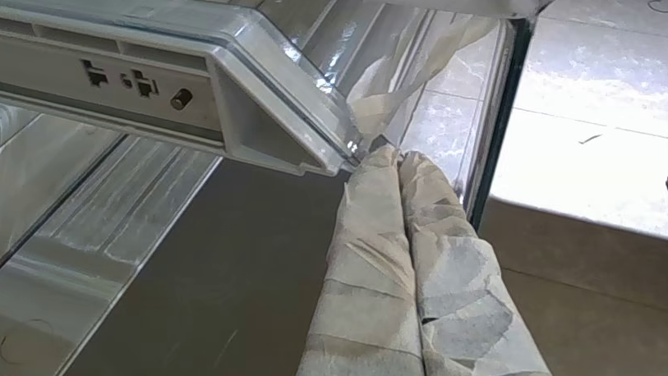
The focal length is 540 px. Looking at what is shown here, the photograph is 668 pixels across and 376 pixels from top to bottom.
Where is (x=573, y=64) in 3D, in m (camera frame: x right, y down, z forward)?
(0.841, -0.437, 1.880)

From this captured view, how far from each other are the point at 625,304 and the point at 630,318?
0.127ft

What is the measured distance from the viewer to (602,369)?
3.450ft

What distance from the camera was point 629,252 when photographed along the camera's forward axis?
1.263 metres

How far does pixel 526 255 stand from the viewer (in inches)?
49.66

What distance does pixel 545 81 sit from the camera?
1807 millimetres

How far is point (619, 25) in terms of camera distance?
6.817ft

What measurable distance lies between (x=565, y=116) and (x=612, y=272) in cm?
61.6

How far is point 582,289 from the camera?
1193 millimetres

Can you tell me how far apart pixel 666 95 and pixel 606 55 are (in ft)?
0.946

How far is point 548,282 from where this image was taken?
3.969 feet

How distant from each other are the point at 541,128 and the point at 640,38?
28.84 inches

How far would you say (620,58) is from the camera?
6.204ft

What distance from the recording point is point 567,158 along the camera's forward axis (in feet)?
4.987

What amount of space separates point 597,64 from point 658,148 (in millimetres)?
463

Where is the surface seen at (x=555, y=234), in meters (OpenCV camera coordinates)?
(0.546, 0.114, 1.312)

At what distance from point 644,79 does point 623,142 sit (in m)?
0.375

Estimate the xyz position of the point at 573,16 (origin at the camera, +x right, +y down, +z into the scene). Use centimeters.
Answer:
(96.2, -69.3, 214.4)
